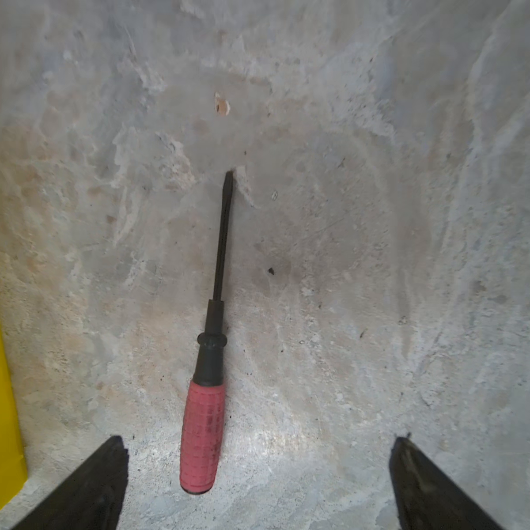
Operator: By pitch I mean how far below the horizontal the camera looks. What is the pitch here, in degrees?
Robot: 86°
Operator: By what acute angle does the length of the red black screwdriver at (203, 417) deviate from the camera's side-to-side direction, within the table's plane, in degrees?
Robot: 81°
